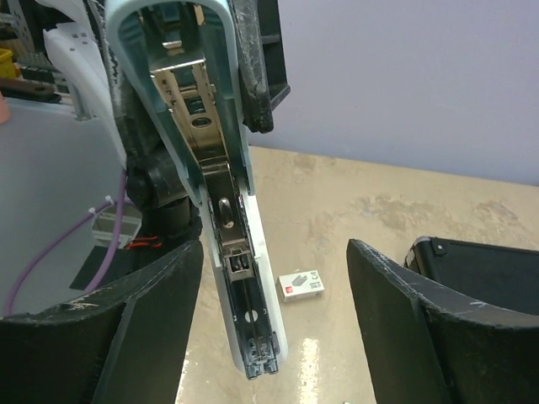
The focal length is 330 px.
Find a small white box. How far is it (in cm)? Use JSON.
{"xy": [300, 285], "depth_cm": 41.4}
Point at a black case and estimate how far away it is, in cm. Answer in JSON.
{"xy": [497, 275], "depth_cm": 40.1}
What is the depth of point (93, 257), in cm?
41.9
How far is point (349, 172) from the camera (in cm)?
63.1
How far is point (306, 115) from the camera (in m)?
0.65
